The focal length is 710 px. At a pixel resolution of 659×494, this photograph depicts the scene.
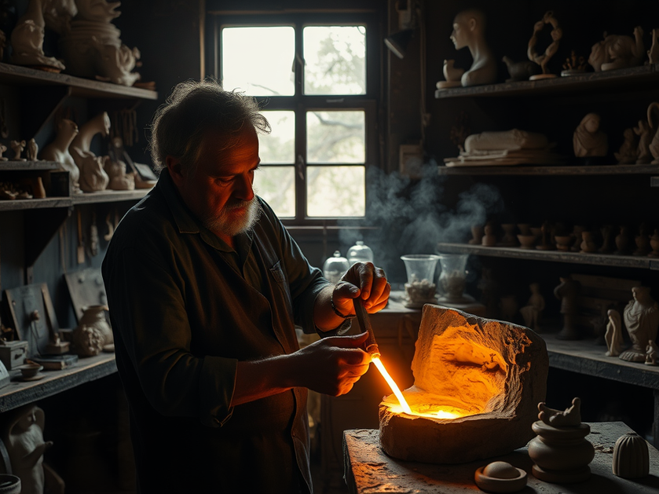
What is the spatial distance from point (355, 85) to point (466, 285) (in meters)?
1.53

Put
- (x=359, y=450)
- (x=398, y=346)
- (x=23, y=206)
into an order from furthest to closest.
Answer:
(x=398, y=346) > (x=23, y=206) > (x=359, y=450)

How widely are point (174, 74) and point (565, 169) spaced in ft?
8.44

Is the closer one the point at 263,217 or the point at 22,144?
the point at 263,217

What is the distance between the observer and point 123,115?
15.2ft

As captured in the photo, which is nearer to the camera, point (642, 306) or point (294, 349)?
point (294, 349)

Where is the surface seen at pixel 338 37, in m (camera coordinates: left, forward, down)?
(-0.06, 4.77, -1.40)

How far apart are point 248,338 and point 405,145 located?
107 inches

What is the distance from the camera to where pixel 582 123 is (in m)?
3.96

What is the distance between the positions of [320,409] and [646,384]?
6.16ft

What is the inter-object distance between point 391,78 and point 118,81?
5.57 feet

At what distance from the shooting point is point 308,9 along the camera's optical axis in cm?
471

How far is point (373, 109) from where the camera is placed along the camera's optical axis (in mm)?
4769

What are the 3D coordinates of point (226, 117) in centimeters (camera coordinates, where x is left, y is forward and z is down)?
(31, 213, -39)

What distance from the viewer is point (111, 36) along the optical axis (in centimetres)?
417

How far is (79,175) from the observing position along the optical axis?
13.3 ft

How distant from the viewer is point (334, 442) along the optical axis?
4256mm

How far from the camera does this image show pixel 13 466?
11.4ft

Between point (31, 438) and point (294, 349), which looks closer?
point (294, 349)

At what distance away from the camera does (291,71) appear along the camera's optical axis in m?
4.80

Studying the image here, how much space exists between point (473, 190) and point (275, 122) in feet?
4.64

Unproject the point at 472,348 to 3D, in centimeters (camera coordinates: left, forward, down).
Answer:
(-49, 244, 35)

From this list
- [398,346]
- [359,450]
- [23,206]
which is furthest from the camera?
[398,346]
